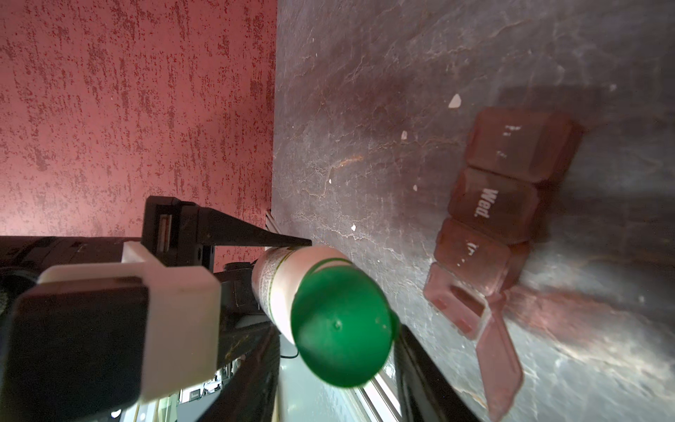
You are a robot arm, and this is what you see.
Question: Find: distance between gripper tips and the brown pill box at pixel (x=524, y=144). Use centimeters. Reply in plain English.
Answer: Straight-line range from the fingertips to the brown pill box at pixel (x=524, y=144): 11.6 cm.

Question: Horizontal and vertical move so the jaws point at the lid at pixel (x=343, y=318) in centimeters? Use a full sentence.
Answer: The in-plane displacement between the gripper axis and the lid at pixel (x=343, y=318) amounts to 0.5 cm to the right and 1.4 cm up.

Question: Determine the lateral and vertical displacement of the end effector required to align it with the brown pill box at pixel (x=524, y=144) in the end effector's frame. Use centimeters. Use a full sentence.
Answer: In the gripper frame, pointing the fingers straight at the brown pill box at pixel (x=524, y=144) calls for a shift of 8.7 cm to the right and 6.2 cm up.

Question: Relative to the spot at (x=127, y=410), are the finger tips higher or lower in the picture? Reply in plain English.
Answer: The finger tips are higher in the picture.

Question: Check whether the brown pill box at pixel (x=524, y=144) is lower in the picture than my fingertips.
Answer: No.

